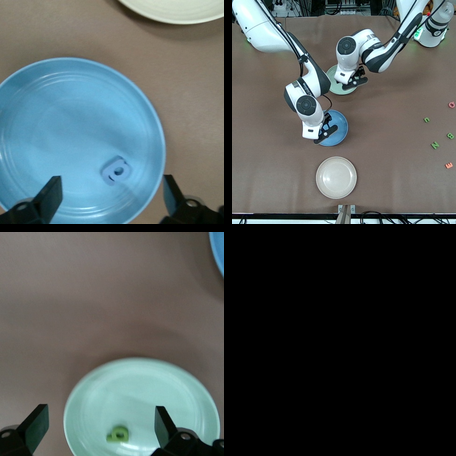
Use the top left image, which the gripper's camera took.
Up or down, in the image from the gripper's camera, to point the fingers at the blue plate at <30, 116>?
Up
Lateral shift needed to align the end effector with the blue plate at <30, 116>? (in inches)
Left: 3.7 in
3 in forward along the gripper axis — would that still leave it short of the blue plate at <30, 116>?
No
